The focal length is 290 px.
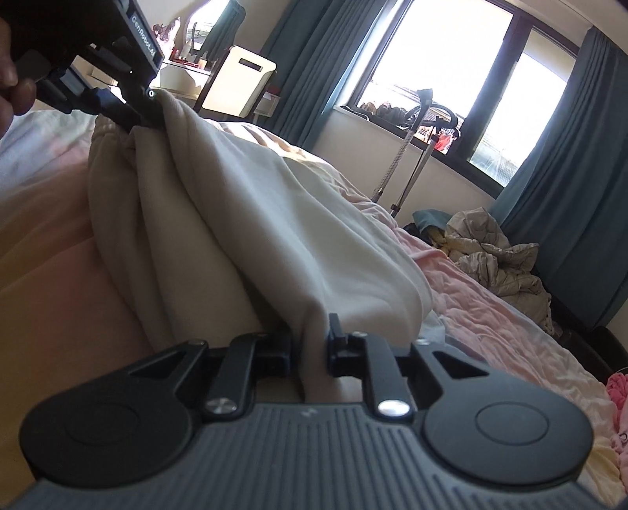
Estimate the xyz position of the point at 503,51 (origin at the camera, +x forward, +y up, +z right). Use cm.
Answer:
(123.4, 130.5, 127.6)

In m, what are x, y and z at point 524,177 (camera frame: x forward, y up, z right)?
(1.231, 0.409, 1.182)

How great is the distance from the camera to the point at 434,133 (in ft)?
3.94

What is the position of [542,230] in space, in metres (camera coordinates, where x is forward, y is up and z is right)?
(1.277, 0.131, 1.345)

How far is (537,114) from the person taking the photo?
1.27 meters

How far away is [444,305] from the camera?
43.4cm

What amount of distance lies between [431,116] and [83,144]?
1423 millimetres

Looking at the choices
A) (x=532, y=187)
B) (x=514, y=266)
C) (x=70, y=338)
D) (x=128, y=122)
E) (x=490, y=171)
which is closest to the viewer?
(x=70, y=338)

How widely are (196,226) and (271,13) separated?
217.8 centimetres

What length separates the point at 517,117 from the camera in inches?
53.36

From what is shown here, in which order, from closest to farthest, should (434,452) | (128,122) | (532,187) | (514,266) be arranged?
(434,452) → (128,122) → (514,266) → (532,187)

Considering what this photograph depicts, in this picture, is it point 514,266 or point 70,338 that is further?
point 514,266

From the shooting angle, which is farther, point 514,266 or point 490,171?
point 490,171

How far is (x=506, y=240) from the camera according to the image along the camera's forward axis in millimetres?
1222

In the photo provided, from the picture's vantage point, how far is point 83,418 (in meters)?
0.04

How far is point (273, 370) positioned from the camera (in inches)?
3.48

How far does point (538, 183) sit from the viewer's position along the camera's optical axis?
121.4 cm

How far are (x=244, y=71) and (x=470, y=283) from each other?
4.228 ft

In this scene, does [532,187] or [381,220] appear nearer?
[381,220]

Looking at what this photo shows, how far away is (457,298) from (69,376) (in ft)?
1.76

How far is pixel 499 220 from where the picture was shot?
1335mm

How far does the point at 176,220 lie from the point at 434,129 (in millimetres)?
1375

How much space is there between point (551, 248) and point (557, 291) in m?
0.28
